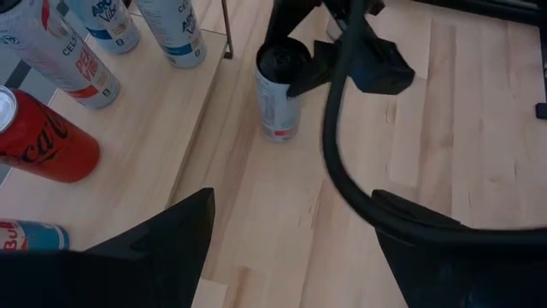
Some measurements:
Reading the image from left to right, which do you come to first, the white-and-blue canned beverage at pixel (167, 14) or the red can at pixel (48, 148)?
the red can
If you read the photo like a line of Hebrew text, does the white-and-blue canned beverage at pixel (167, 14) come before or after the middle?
after
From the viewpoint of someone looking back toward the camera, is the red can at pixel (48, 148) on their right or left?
right
